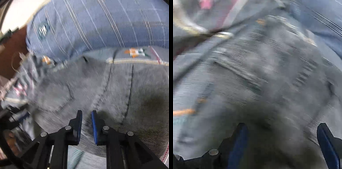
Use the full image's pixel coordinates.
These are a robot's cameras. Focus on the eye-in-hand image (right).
Distance of the pants located at (264,80) from the lens? That's 19.8 cm.
Say the depth of point (188,48). 16.0 cm.
Is point (230,132) nearer the camera than point (206,52), or is it the reverse? point (230,132)
Estimate how far from the lens point (279,8) is. The camera is 36.4 cm from point (279,8).
Estimate how far from the lens point (188,4) is. Around 14.0 cm.
How much further away from here is point (241,58) than point (183,128)? Close to 7.5 cm.
